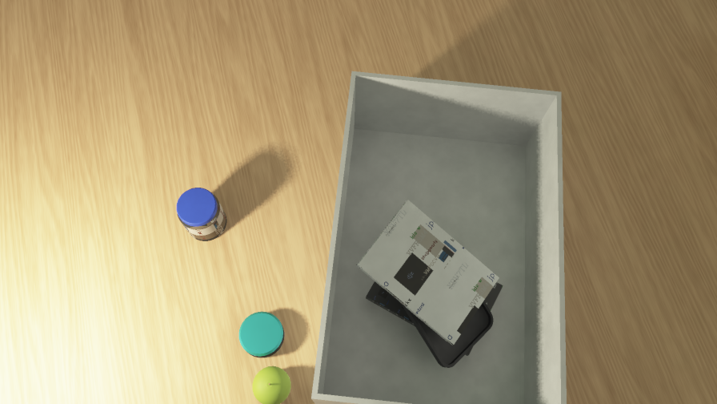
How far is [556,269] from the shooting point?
1070mm

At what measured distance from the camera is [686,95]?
143.9cm

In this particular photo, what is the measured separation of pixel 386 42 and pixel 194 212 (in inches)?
24.20

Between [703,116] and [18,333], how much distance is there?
1.536m

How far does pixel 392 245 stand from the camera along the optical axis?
111.5 centimetres

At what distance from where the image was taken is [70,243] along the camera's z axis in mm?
1282

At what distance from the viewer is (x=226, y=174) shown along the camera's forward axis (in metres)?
1.344

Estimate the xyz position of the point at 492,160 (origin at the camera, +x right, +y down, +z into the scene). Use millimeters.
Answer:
(294, -91, 1366)

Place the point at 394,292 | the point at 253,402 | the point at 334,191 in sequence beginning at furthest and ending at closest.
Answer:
the point at 334,191
the point at 253,402
the point at 394,292

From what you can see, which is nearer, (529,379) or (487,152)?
(529,379)

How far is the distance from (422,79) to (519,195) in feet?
1.145

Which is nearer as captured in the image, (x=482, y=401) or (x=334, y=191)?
(x=482, y=401)

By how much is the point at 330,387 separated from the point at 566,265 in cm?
54.0

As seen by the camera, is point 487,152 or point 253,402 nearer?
point 253,402

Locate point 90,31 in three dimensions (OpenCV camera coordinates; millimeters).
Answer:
(-632, -401, 1468)

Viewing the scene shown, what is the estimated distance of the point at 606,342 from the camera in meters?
1.232

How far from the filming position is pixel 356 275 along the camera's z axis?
4.158 ft

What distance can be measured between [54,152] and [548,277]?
1058mm

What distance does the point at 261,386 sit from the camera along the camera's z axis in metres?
1.128

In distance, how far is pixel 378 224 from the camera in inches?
51.46

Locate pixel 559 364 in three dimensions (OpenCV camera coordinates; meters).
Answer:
(0.325, 0.261, 1.003)

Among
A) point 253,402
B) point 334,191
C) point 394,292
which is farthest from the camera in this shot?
point 334,191

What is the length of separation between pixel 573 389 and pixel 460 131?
0.568m
